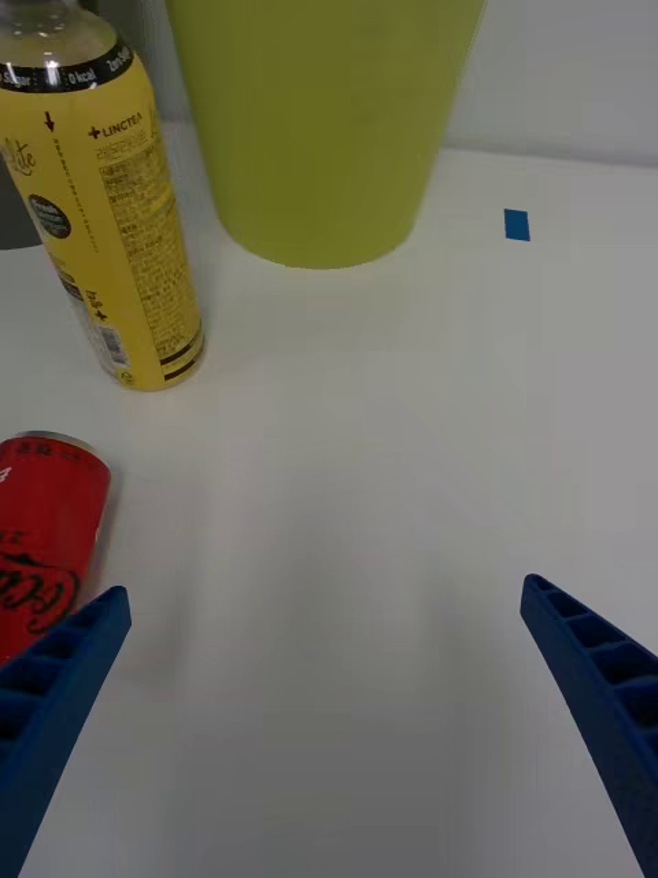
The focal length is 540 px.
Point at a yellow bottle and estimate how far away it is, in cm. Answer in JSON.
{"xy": [78, 126], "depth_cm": 18.8}
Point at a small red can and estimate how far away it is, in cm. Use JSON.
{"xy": [51, 501], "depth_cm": 22.6}
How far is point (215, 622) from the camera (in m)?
0.248
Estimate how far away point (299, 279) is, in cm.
37.3
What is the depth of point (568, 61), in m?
0.411
